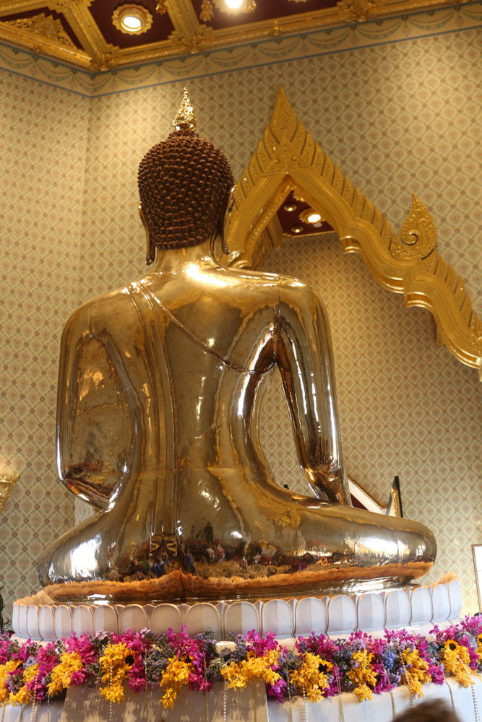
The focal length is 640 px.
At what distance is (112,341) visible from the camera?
6.64 feet

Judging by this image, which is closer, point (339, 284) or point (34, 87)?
point (34, 87)

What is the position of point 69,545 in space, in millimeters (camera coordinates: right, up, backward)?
(-482, -519, -1806)

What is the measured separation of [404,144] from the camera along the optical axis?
450cm

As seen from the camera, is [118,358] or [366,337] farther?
[366,337]

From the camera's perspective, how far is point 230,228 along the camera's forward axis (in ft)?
14.5

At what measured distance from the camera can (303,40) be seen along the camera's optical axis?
4945mm

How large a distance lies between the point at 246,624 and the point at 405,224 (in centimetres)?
338

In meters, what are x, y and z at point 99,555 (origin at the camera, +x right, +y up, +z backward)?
(-0.38, -0.52, -1.71)

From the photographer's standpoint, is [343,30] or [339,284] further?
[339,284]

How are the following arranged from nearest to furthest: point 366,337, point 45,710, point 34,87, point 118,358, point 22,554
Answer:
point 45,710
point 118,358
point 22,554
point 34,87
point 366,337

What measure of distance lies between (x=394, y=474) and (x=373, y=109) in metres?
3.70

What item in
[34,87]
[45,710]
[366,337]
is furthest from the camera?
[366,337]

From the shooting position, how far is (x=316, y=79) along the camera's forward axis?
15.7 feet

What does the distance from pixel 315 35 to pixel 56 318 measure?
293cm

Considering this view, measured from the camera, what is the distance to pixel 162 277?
2.10 meters

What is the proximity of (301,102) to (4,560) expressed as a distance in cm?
380

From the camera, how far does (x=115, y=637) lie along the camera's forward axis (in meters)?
1.45

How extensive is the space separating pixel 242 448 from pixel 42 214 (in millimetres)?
3527

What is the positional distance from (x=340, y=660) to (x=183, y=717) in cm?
36

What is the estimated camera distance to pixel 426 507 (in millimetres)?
6531

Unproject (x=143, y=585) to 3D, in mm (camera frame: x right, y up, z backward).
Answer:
(-250, -576, -1648)

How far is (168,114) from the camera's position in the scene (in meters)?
5.02
